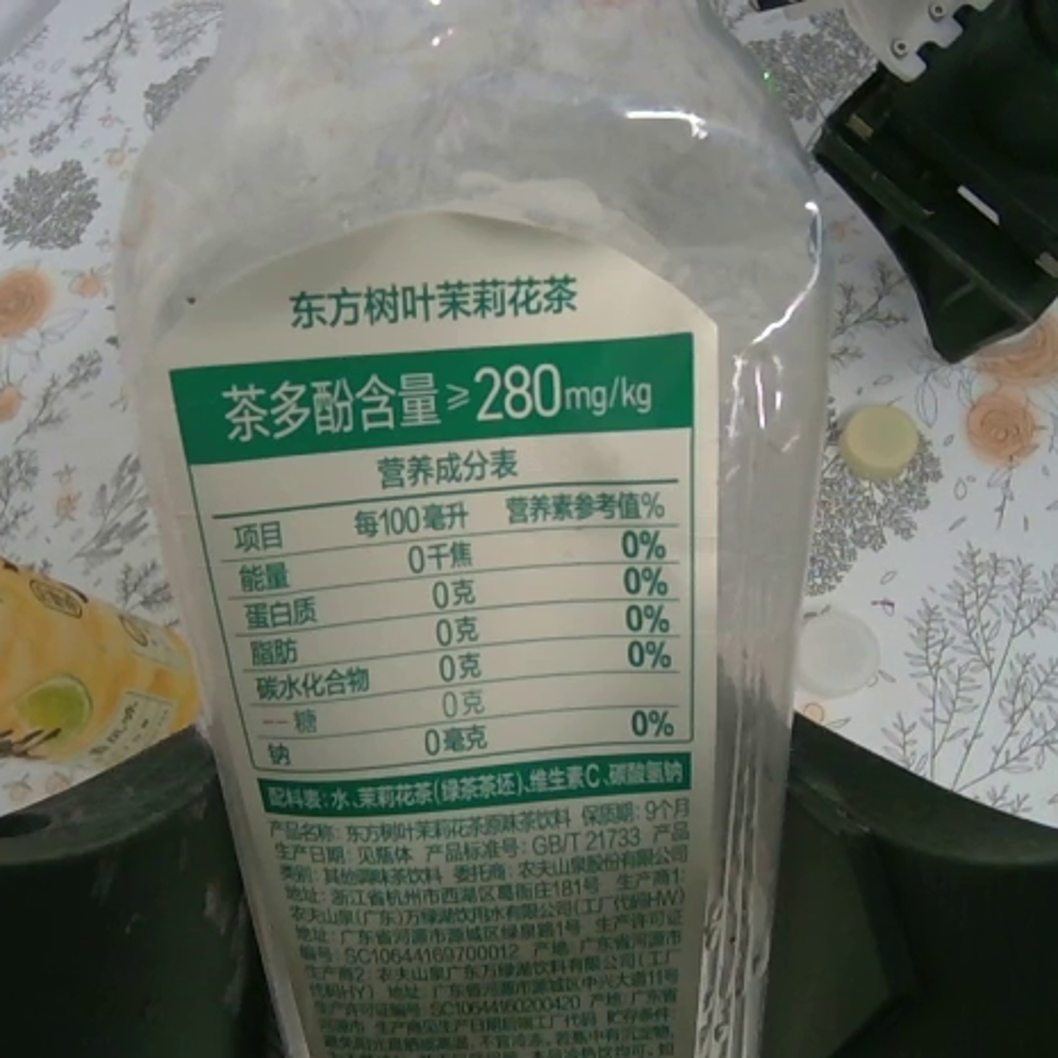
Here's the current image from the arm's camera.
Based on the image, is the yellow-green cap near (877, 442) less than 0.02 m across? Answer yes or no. No.
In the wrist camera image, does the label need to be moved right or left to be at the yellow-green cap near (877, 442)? Right.
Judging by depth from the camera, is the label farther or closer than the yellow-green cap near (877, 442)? Closer.
